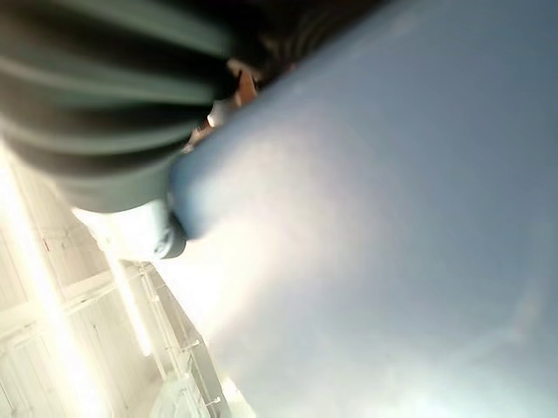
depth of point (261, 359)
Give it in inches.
7
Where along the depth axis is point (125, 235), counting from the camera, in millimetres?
87
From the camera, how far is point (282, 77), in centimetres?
7
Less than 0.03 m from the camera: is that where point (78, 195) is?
No
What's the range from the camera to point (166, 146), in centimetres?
6
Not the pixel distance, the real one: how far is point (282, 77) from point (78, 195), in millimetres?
58
